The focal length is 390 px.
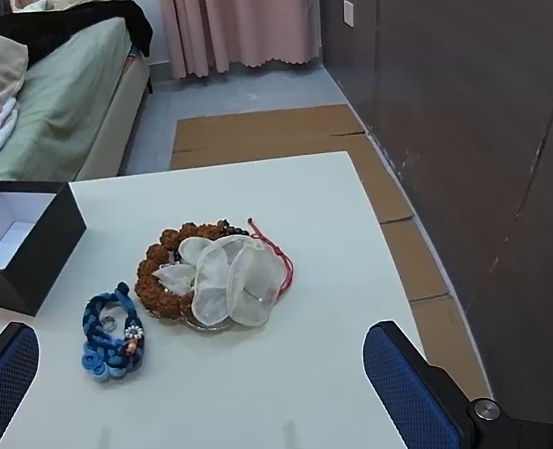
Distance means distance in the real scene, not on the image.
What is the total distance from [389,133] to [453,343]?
663 mm

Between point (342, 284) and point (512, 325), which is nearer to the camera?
point (342, 284)

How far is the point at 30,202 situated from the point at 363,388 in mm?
352

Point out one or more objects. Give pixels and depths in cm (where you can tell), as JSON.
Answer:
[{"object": "black box", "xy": [13, 248]}, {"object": "brown bead bracelet", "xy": [159, 279]}, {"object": "blue braided cord bracelet", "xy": [109, 339]}, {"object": "white table", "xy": [257, 412], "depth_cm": 22.8}]

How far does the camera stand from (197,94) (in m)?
1.621

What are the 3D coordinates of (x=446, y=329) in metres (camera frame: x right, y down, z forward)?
(0.367, 0.217, 0.750)

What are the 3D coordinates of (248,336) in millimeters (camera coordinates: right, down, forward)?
(-18, 80, 272)

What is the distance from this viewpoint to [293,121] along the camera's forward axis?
1402 millimetres

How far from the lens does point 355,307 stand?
0.284 m

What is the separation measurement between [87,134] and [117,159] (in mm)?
223

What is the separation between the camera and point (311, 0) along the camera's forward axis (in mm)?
1528

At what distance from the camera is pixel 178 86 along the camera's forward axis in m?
1.699

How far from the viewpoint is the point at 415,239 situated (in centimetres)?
94.4

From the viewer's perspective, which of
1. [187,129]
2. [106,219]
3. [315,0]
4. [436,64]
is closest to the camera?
[106,219]

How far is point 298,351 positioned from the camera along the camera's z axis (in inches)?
10.29

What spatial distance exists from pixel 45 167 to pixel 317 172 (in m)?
0.478

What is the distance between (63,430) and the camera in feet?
0.680

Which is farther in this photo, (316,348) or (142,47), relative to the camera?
(142,47)
